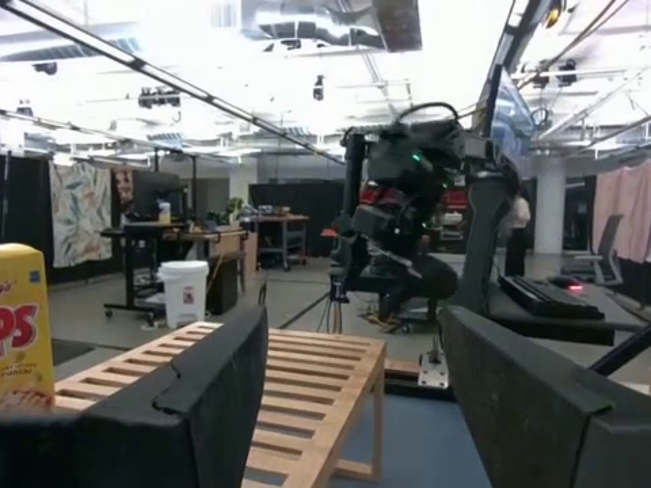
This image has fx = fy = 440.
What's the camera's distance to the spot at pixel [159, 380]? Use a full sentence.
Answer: Measured from the camera, the spot at pixel [159, 380] is 0.07 m away.
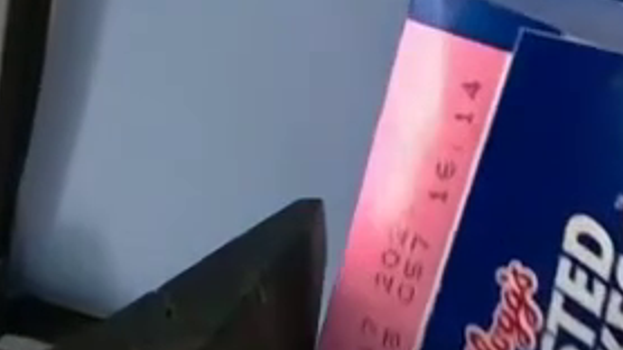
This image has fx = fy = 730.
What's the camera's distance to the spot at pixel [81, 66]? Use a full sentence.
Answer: Measured from the camera, the spot at pixel [81, 66] is 0.23 m away.
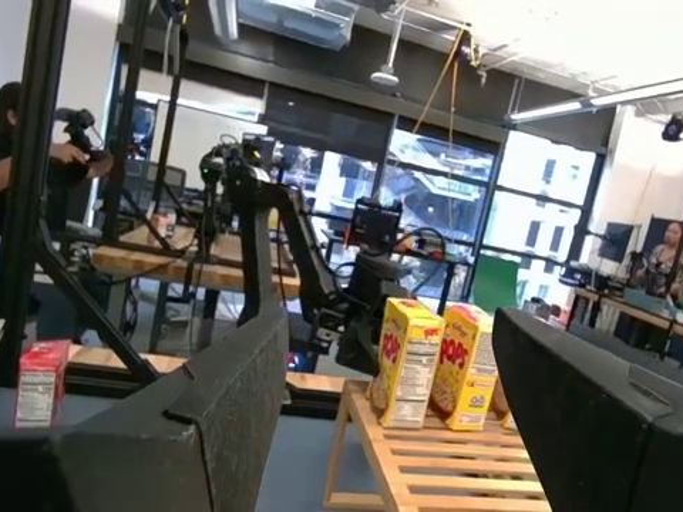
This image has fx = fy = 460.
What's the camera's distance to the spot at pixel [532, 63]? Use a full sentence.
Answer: Measured from the camera, the spot at pixel [532, 63] is 4.36 m away.
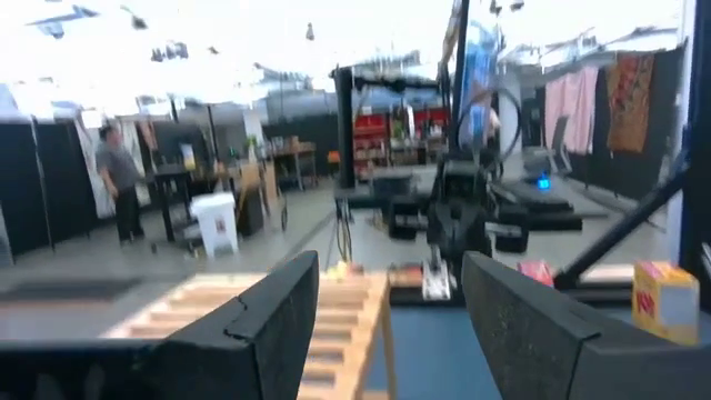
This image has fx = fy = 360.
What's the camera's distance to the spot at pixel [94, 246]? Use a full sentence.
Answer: Measured from the camera, the spot at pixel [94, 246] is 4.58 m away.
